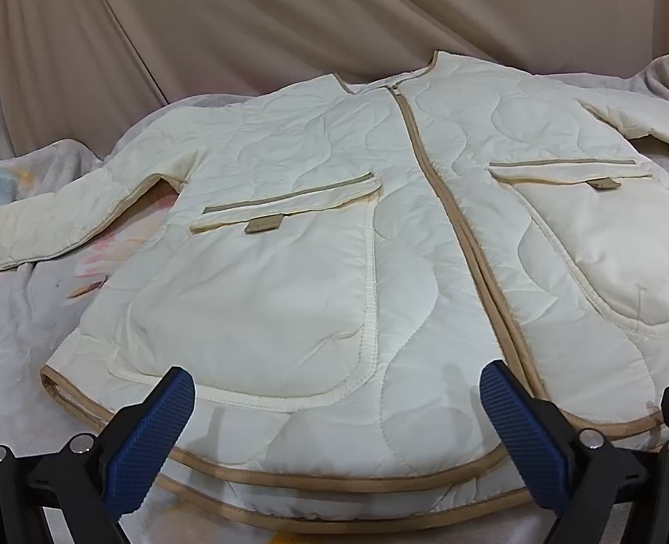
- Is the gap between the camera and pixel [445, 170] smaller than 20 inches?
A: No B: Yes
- B
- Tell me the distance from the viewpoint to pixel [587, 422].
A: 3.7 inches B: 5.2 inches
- A
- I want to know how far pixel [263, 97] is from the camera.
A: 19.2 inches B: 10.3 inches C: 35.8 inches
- A
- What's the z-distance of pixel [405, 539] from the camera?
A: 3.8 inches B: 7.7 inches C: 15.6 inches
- A
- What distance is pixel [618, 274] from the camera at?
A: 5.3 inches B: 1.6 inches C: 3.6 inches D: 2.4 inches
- A
